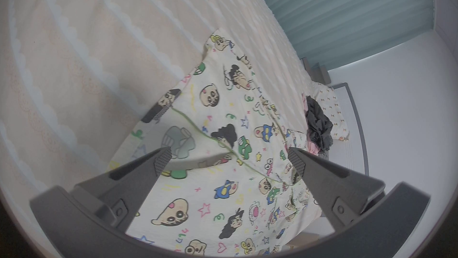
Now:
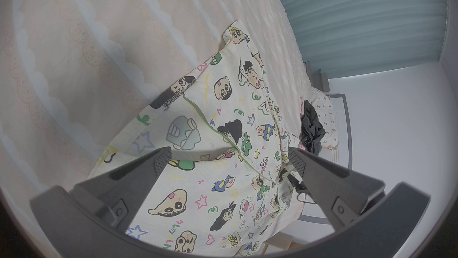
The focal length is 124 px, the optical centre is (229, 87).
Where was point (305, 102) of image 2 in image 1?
[307, 98]
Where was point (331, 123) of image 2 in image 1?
[338, 114]
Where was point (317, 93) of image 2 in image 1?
[319, 87]
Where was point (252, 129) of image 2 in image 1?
[249, 132]
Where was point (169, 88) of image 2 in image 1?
[156, 103]
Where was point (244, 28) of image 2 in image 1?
[226, 35]
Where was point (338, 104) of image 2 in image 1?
[342, 94]
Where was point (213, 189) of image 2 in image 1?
[216, 197]
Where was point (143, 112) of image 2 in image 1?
[136, 127]
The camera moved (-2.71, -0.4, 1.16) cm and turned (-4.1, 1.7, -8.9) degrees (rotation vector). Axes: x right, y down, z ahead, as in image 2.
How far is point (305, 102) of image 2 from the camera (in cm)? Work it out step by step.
Match in image 1: (307, 98)
Lens distortion: too large to triangulate
Depth by eye: about 84.8 cm
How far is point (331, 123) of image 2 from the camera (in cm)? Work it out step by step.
Match in image 1: (338, 114)
Lens distortion: too large to triangulate
Depth by eye: about 107.6 cm
